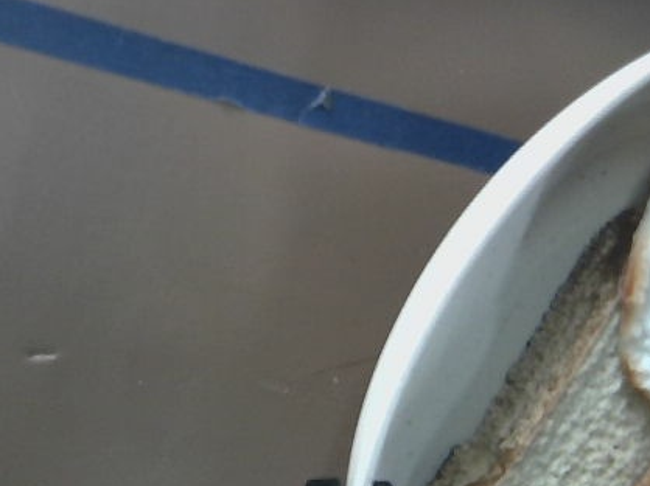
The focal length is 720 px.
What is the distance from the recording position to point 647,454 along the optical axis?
16.4 cm

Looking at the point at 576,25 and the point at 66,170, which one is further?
the point at 576,25

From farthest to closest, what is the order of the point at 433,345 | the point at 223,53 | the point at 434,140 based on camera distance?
the point at 434,140 > the point at 223,53 > the point at 433,345

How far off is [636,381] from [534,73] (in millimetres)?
80

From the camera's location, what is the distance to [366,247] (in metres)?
0.187

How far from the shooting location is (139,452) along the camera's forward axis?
18.4cm

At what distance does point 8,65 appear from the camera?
0.152 meters

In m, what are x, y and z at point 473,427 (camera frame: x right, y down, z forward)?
(0.034, 0.042, 0.163)

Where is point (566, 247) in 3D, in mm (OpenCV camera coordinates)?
(52, 1, 158)

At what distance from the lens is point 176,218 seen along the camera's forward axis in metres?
0.171

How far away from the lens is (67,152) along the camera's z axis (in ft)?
0.525

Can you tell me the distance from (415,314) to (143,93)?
0.257ft

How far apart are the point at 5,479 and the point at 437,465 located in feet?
0.351

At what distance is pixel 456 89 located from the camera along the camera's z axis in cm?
18.2

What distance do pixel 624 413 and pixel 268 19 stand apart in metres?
0.119

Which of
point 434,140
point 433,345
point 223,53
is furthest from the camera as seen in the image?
point 434,140

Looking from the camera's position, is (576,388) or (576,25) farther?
(576,25)

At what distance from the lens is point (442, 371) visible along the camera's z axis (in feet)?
0.499

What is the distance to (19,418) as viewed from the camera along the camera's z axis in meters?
0.173

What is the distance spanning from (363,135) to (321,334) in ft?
0.173

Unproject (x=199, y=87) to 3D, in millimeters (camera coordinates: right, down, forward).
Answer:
(-29, -35, 165)

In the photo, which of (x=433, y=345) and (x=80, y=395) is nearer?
(x=433, y=345)
